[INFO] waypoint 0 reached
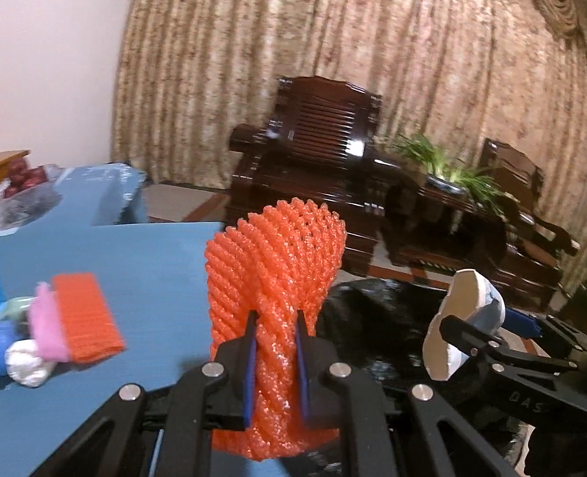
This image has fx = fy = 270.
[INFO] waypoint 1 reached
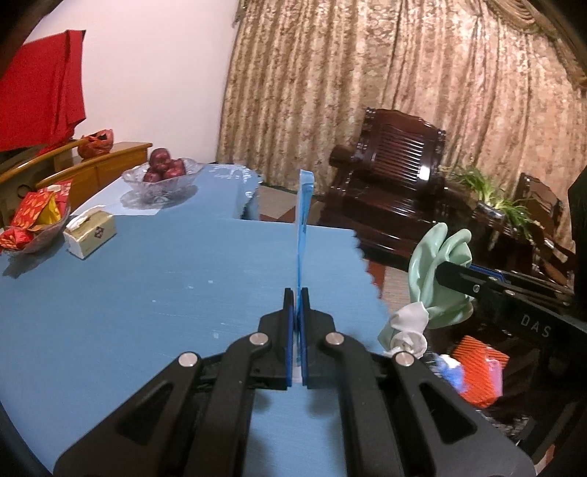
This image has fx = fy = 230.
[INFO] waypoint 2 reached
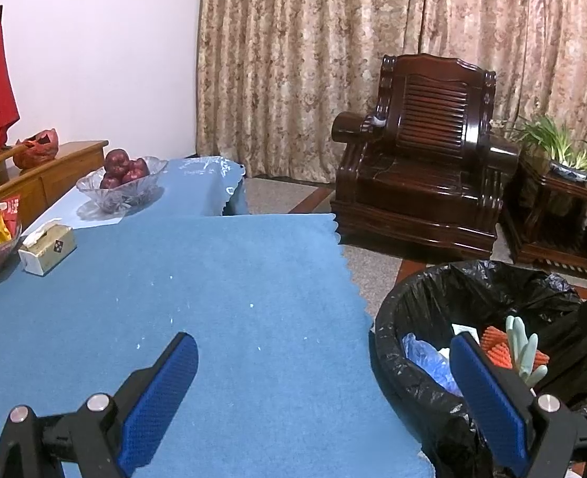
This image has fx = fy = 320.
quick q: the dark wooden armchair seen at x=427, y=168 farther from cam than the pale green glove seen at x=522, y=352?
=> Yes
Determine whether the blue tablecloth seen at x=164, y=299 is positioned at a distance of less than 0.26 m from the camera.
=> No
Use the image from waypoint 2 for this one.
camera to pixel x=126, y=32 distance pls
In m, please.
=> 1.64 m
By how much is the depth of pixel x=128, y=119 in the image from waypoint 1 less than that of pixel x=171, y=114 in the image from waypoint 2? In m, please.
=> 1.14 m
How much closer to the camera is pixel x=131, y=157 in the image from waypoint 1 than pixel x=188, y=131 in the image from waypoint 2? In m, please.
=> 1.52 m
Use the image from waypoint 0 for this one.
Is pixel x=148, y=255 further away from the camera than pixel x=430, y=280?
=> No
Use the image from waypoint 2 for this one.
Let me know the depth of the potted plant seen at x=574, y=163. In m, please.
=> 1.17 m
